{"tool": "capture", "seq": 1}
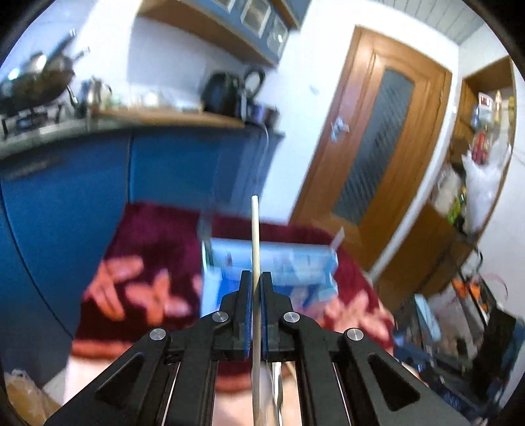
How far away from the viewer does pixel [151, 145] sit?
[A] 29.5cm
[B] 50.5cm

[B]

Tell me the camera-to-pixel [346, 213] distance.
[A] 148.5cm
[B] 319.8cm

[A]

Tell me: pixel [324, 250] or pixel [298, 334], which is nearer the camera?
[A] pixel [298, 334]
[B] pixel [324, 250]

[A]

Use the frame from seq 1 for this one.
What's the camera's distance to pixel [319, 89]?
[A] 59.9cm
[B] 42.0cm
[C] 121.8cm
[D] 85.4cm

[C]

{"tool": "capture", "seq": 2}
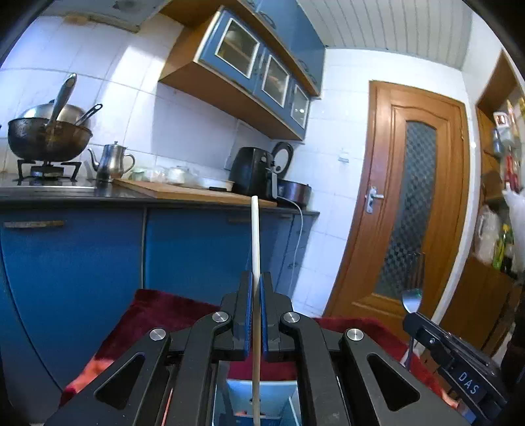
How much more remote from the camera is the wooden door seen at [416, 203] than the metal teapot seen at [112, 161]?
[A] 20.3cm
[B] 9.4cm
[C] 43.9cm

[C]

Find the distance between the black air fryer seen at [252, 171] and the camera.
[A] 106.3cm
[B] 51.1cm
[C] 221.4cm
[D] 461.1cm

[A]

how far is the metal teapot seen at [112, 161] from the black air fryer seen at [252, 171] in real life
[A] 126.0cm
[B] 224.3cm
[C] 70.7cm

[C]

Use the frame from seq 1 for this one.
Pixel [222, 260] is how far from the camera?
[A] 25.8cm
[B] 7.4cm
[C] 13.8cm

[A]

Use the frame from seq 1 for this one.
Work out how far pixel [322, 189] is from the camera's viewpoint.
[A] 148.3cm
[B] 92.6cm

[A]

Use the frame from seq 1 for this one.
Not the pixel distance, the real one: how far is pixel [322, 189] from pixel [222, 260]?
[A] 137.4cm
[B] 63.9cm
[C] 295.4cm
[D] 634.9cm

[A]

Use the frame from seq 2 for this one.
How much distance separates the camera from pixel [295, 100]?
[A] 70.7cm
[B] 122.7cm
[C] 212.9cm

[B]

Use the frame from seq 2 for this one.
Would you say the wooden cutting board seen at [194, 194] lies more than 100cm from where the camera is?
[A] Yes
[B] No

[B]

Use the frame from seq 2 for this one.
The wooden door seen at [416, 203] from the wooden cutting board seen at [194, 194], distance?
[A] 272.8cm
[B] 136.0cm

[B]

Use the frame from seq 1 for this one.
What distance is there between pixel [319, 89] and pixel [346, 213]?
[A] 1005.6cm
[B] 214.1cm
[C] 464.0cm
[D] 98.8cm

[D]

